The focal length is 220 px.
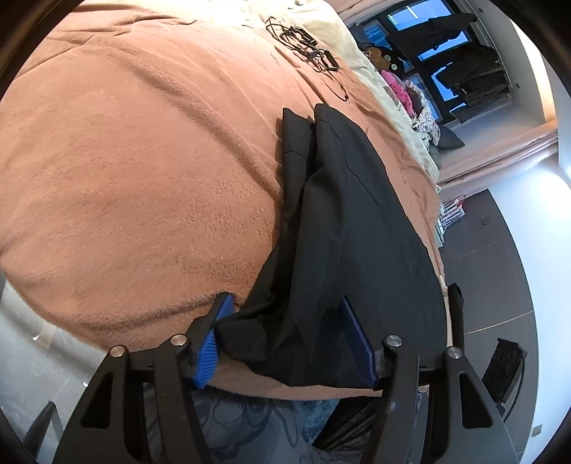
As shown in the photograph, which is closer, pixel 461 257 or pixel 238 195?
pixel 238 195

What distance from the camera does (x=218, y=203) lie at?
0.433 ft

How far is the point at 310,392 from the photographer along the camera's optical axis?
0.144 metres

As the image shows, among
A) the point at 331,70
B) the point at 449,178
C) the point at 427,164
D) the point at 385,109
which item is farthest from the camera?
the point at 449,178

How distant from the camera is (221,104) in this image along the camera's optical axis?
165mm

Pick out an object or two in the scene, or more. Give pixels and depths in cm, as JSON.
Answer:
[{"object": "fuzzy tan bedspread", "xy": [143, 171], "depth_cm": 10.0}]

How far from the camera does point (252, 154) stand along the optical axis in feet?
0.553

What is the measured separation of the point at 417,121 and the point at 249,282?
203.1 cm

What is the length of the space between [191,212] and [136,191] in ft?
0.113

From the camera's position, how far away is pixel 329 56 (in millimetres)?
600

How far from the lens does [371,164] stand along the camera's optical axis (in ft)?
0.898

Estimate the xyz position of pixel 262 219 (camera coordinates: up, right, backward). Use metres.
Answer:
(0.016, -0.014, -0.154)

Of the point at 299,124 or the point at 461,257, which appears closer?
the point at 299,124

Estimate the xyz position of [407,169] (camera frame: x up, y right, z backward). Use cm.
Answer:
(33.5, 57.0, -85.3)

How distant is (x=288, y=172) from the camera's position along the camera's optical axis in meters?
0.172

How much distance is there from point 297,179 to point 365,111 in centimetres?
76.7

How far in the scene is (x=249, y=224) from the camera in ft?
0.475

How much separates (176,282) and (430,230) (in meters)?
1.049
